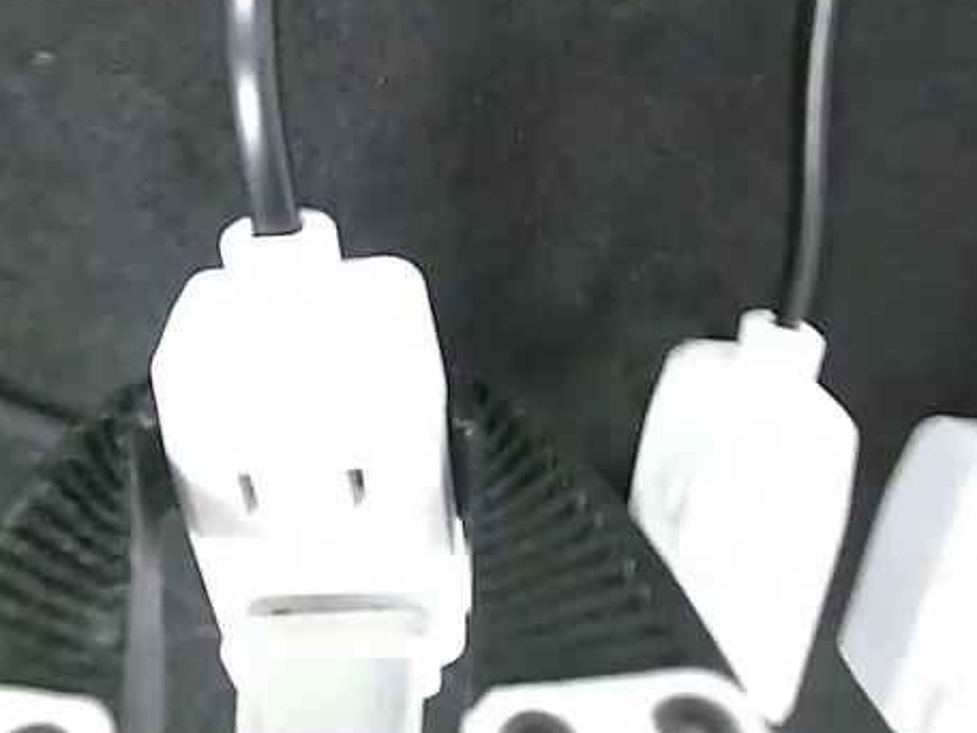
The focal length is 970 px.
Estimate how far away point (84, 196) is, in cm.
14.5
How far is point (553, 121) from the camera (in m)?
0.141
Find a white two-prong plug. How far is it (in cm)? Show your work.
Location: (296, 367)
Edges: (186, 524), (450, 490)
Span in the image = sqrt((450 - 186)^2 + (524 - 490)^2) = 266 px
True span: about 3.1 cm
Distance from the camera = focal length * true span / span in the image = 970 * 3.1 / 266 = 11.3 cm
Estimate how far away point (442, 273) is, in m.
0.148
